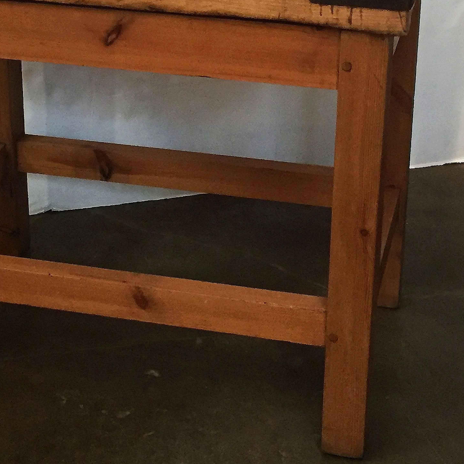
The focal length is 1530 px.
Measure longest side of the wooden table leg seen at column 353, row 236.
~0.56 m

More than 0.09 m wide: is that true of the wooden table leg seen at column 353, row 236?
no

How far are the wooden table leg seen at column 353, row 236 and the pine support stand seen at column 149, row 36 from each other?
~0.39 m

